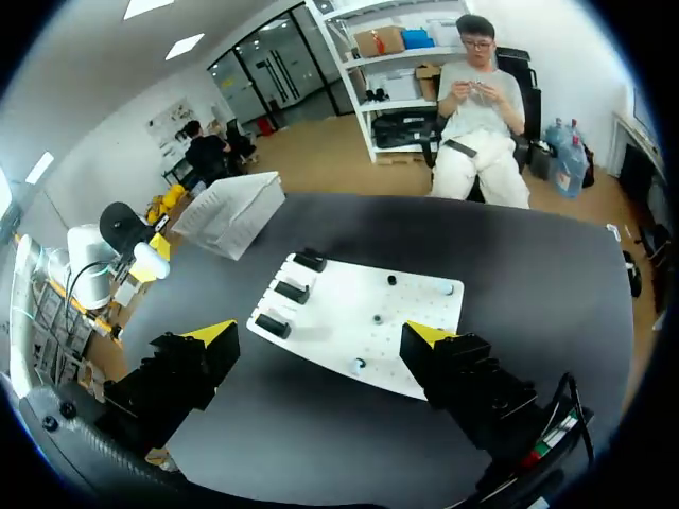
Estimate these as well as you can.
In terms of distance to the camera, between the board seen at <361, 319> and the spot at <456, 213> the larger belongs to the spot at <456, 213>.
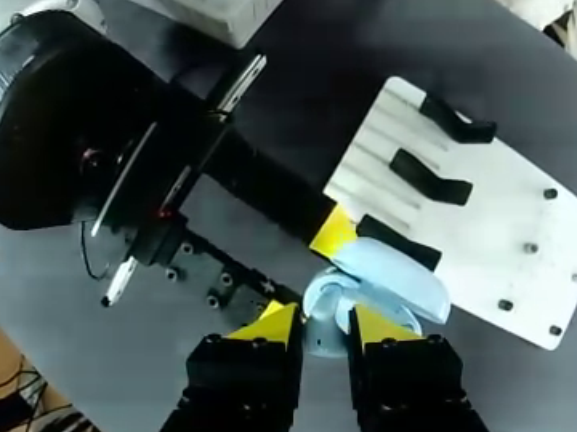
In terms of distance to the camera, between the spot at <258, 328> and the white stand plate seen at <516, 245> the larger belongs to the white stand plate seen at <516, 245>.
